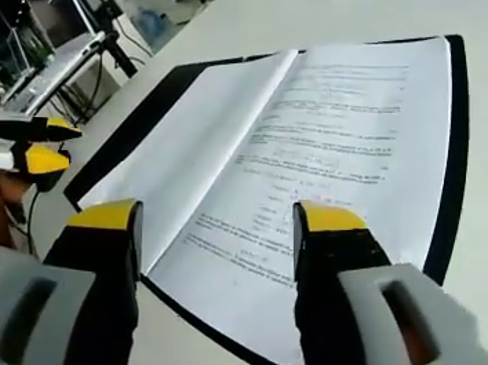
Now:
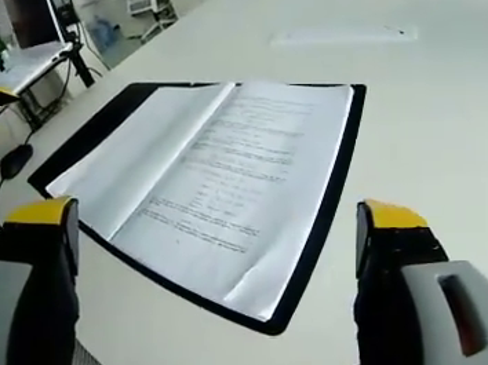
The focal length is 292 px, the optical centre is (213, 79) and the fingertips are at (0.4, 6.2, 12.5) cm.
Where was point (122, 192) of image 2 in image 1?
[165, 205]
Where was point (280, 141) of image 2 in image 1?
[370, 121]
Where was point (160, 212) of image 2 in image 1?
[212, 240]
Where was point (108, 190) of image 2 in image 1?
[152, 200]
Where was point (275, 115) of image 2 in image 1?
[356, 85]
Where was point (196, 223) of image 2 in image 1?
[262, 256]
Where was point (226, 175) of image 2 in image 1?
[301, 179]
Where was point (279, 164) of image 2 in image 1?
[374, 157]
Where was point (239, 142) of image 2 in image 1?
[313, 129]
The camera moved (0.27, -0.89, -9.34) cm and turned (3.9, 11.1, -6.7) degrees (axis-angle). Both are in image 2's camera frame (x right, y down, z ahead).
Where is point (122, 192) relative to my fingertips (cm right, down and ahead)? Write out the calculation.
Same point in image 1: (165, 205)
Lens distortion: too large to triangulate
Depth by eye ~ 32.7 cm
Right of the camera ~ -11.2 cm
Down from the camera ~ 13.8 cm
From the fingertips = (right, down, depth) - fingertips = (-11.2, 13.8, 32.7) - (0.4, 6.2, 12.5) = (-11.6, 7.6, 20.2) cm
Between the fingers? no
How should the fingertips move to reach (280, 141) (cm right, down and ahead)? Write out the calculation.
Same point in image 1: (370, 121)
Lens distortion: too large to triangulate
Depth by eye ~ 31.6 cm
Right of the camera ~ 7.5 cm
Down from the camera ~ 6.9 cm
From the fingertips = (right, down, depth) - fingertips = (7.5, 6.9, 31.6) - (0.4, 6.2, 12.5) = (7.1, 0.7, 19.1) cm
Between the fingers? no
